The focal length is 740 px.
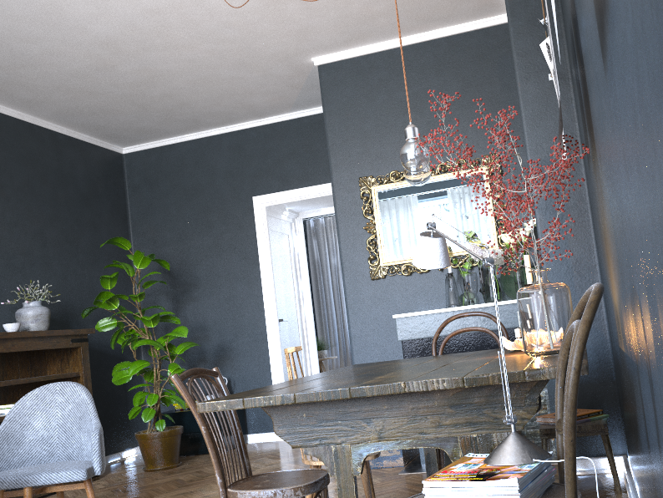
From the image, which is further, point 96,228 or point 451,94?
point 96,228

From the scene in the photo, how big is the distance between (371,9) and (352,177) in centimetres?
122

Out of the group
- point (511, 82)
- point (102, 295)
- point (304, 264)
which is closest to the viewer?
point (511, 82)

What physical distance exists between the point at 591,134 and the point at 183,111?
4.59 m

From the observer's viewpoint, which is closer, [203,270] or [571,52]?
[571,52]

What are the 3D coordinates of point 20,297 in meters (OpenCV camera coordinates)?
(-2.31, 0.37, 5.62)

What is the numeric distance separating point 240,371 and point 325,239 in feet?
16.2

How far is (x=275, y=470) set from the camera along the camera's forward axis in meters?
5.20

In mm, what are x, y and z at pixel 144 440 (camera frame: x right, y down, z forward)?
(-1461, 1504, 5851)

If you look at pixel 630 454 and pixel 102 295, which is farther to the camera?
pixel 102 295

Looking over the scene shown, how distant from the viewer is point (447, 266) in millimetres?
2169

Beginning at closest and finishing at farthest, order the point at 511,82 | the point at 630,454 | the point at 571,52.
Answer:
the point at 630,454 < the point at 571,52 < the point at 511,82

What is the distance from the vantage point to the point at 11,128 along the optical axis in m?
6.12

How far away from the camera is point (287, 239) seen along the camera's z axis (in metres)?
7.67

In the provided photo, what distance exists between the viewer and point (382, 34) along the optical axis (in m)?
5.39

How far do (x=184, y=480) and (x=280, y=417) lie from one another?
10.7 feet

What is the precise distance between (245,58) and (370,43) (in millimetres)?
935

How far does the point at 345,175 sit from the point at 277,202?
4.98 ft

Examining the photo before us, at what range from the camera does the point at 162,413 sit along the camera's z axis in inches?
263

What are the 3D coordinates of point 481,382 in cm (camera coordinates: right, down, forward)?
(40, 35, 193)

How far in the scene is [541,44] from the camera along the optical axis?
132 inches

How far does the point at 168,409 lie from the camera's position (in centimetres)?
719

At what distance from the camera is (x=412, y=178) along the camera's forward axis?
2915 mm
